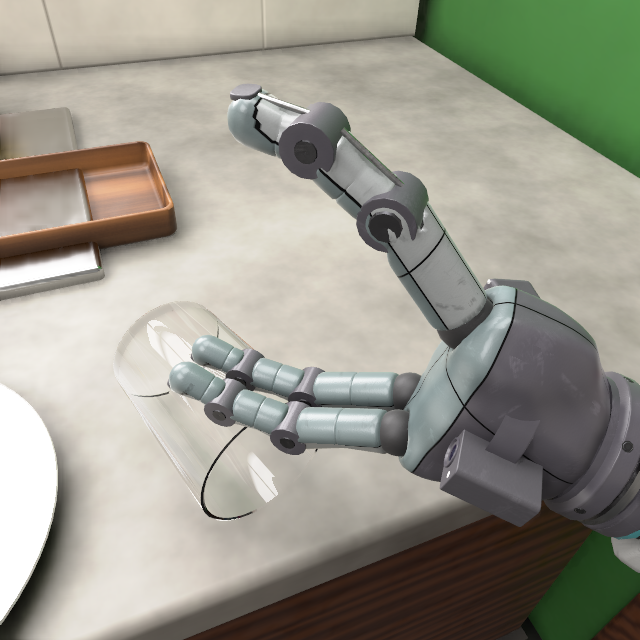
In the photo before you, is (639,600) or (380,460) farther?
(639,600)

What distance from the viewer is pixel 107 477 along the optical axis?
0.33m

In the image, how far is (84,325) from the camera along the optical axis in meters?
0.42

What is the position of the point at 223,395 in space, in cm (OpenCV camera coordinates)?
(-4.4, 3.4, 25.8)

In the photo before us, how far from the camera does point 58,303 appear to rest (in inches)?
17.41

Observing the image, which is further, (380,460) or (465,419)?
(380,460)

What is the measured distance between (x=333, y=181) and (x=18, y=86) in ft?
2.47

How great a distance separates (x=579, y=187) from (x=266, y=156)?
340 mm

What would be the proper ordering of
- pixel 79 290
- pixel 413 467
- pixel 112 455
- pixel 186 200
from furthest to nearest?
pixel 186 200, pixel 79 290, pixel 112 455, pixel 413 467

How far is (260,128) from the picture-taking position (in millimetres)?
175

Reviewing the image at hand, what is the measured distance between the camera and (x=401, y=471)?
0.34 m

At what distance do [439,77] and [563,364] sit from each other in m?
0.75

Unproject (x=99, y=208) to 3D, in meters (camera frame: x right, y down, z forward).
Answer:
(-0.209, -0.106, 0.536)

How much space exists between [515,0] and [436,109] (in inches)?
8.00

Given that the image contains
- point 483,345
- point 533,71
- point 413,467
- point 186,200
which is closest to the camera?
point 483,345

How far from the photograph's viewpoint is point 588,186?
1.987 ft

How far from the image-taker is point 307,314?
0.44 m

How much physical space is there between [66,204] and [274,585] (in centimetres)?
39.5

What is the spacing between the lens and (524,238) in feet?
1.74

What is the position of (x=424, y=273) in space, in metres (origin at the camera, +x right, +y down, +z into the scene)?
(0.034, -0.015, 0.185)

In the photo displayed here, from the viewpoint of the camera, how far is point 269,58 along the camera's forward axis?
2.832ft

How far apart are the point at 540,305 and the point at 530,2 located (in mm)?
726
